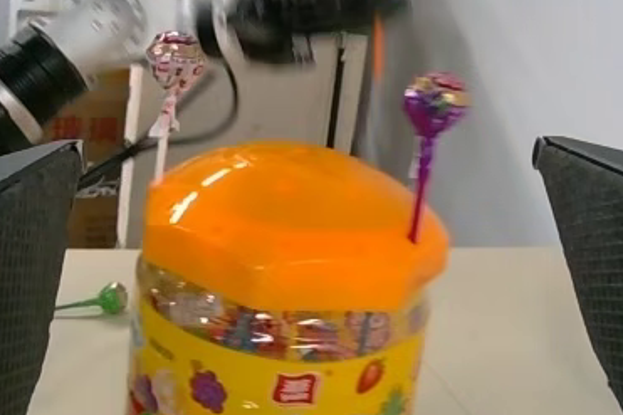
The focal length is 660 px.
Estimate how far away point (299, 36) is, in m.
0.437
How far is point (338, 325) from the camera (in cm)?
27.5
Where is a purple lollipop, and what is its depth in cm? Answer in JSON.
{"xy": [430, 93], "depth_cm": 28.0}
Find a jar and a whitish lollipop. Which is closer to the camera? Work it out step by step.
Jar: at (281, 309), depth ~ 26.8 cm
Whitish lollipop: at (177, 57), depth ~ 31.0 cm
Comparison: 26.8 < 31.0
Closer to the camera: jar
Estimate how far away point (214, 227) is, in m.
0.278
